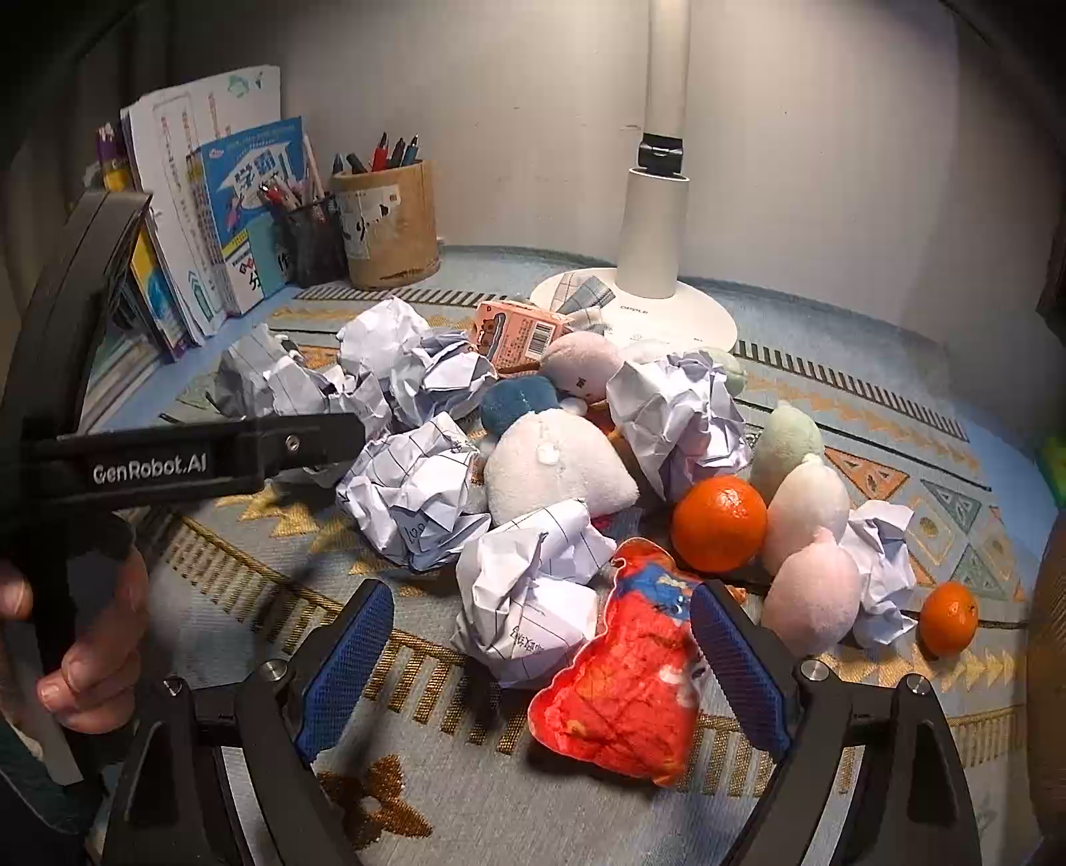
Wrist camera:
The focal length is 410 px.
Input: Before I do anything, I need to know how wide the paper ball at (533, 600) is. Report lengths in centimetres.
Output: Somewhere near 4.8 cm.
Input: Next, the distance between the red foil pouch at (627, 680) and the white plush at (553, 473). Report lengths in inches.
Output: That's roughly 3.1 in.
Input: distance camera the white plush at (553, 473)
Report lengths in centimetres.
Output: Roughly 15.4 cm from the viewpoint.
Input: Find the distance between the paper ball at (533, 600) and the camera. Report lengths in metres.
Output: Roughly 0.126 m from the viewpoint.
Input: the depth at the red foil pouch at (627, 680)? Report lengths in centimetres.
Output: It's about 11.2 cm away.
